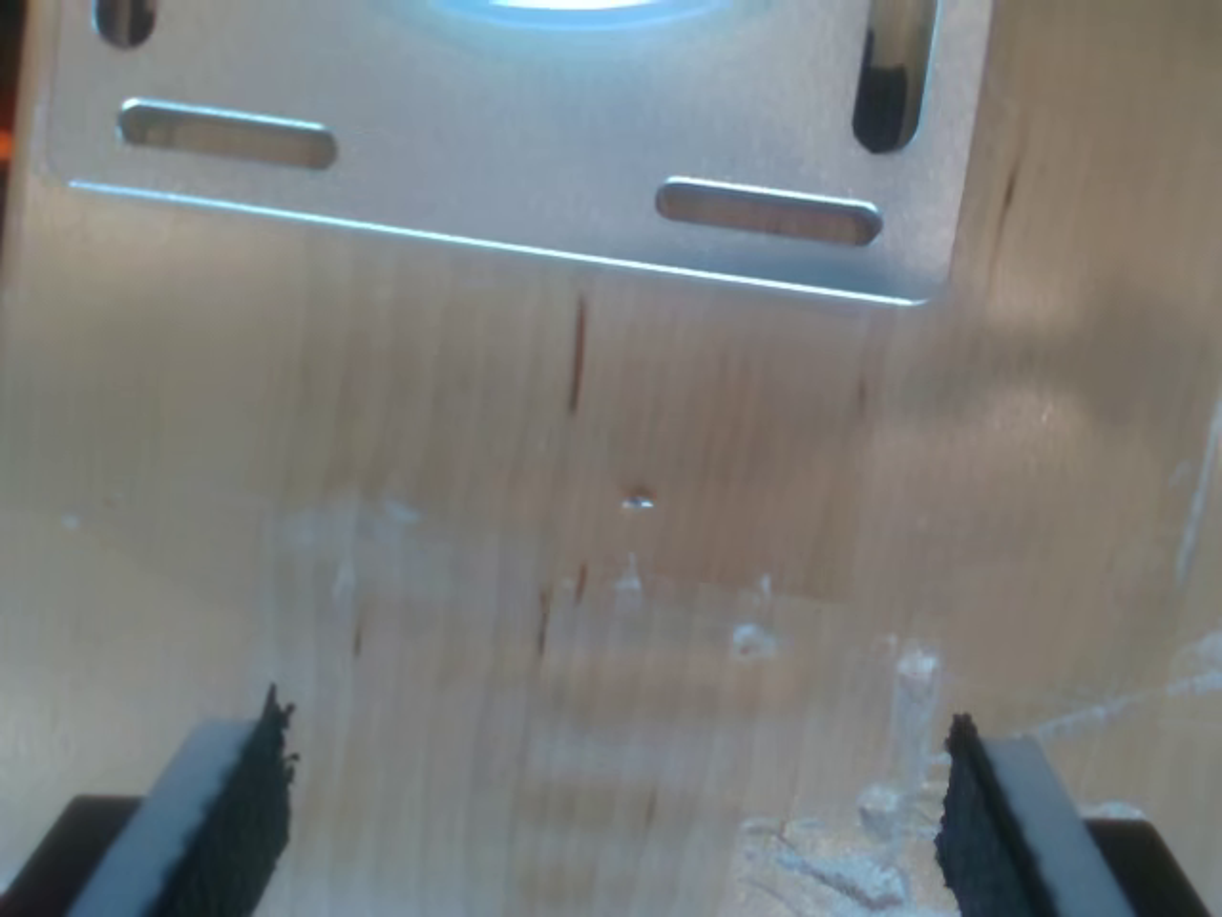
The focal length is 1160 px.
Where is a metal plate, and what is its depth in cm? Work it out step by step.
Position in the image: (516, 172)
Edges: (42, 153), (967, 153)
Apparent size = 967 - 42 = 925 px
Real size: about 12.9 cm
Distance from the camera = focal length * real size / apparent size = 1160 * 12.9 / 925 = 16.2 cm
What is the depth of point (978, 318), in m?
0.17
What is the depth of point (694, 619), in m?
0.17
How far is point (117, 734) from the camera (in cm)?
18.0
